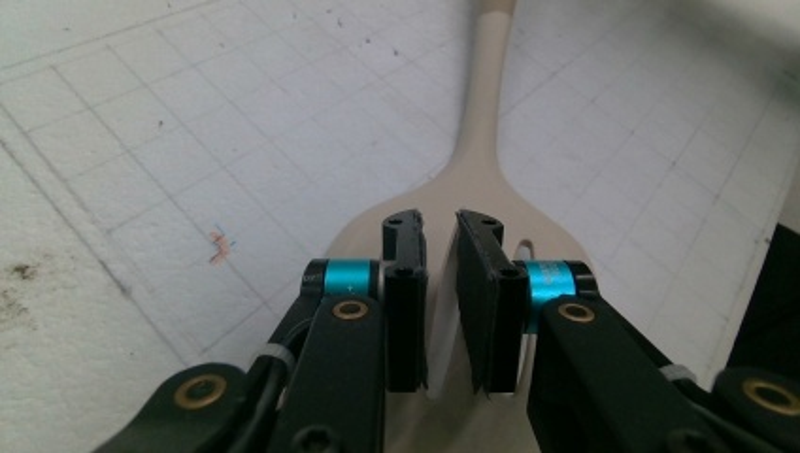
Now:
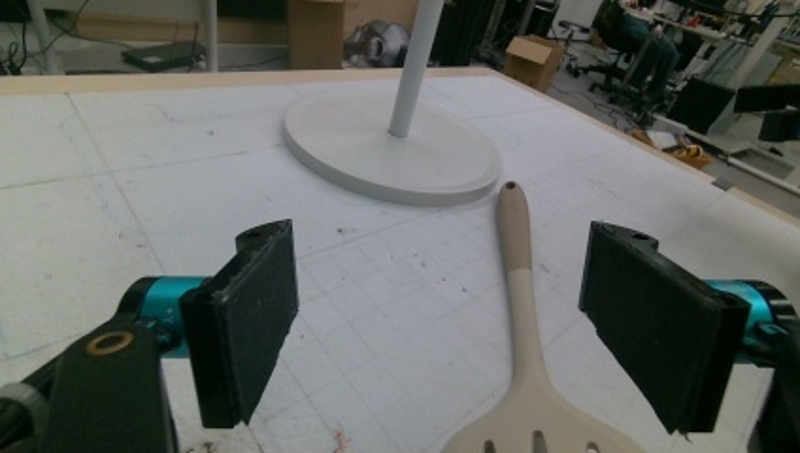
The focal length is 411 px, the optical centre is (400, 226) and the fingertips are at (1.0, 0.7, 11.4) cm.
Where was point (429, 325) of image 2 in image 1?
[345, 98]
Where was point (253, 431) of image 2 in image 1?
[92, 245]
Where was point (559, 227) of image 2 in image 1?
out of view
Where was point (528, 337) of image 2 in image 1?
[477, 106]
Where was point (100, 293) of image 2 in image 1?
out of view
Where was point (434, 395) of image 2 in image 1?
[351, 181]
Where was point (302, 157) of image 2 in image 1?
out of view
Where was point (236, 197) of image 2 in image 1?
out of view
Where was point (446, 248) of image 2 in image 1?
[373, 1]
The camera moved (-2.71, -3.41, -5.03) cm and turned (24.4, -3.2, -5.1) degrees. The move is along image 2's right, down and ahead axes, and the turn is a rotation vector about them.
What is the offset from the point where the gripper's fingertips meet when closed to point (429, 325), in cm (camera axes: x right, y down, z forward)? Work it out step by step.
In image 1: (345, 98)
Lens distortion: small
Corrected for the turn = (345, 98) rotated by (-24.4, 3.2, 5.1) degrees = (374, 274)
Shift in x = 374 − 429 = -55 px
Pixels from centre = 374 − 400 = -26 px
Depth = (focal length × move right − pixels from centre × move ahead) ÷ shift = (411 × (-2.71) − (-26) × (-5.03)) ÷ (-55) = (-1113.81 − 130.78) ÷ (-55) = -1244.59 ÷ (-55) = 22.6 cm
Right of the camera = (x − centre x) × depth ÷ focal length = (429 − 400) × 22.6 ÷ 411 = 1.6 cm
Down from the camera = (y − centre y) × depth ÷ focal length = (325 − 226) × 22.6 ÷ 411 = 5.4 cm
Offset = (right, down, depth) − fingertips = (1.6, 5.4, 22.6) − (1.0, 0.7, 11.4) = (0.6, 4.7, 11.2) cm
Between the fingers? no
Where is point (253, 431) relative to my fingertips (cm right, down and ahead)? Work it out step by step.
In image 1: (92, 245)
Lens distortion: small
Corrected for the turn = (92, 245) rotated by (-24.4, 3.2, 5.1) degrees = (89, 400)
Shift in x = 89 − 253 = -164 px
Pixels from centre = 89 − 400 = -311 px
Depth = (focal length × move right − pixels from centre × move ahead) ÷ shift = (411 × (-2.71) − (-311) × (-5.03)) ÷ (-164) = (-1113.81 − 1564.33) ÷ (-164) = -2678.14 ÷ (-164) = 16.3 cm
Right of the camera = (x − centre x) × depth ÷ focal length = (253 − 400) × 16.3 ÷ 411 = -5.8 cm
Down from the camera = (y − centre y) × depth ÷ focal length = (431 − 226) × 16.3 ÷ 411 = 8.1 cm
Offset = (right, down, depth) − fingertips = (-5.8, 8.1, 16.3) − (1.0, 0.7, 11.4) = (-6.8, 7.4, 4.9) cm
Between the fingers? no
